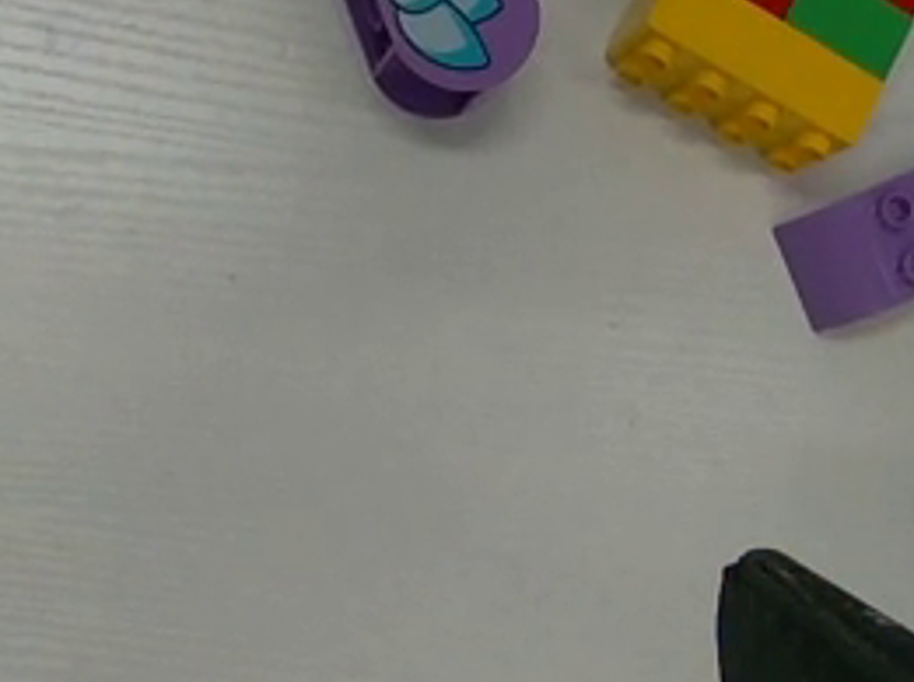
If the camera pans right, does the yellow brick seen at 726,64 leave the frame later or earlier than whatever is at the centre right now?
later

To stack the purple lego seen at 891,243 on top of the yellow brick seen at 726,64, which way across the picture must the purple lego seen at 891,243 be moved, right or left?
left

Pulling a blind down over this picture from the top, which disappears first: the yellow brick seen at 726,64 or the purple lego seen at 891,243?
the yellow brick

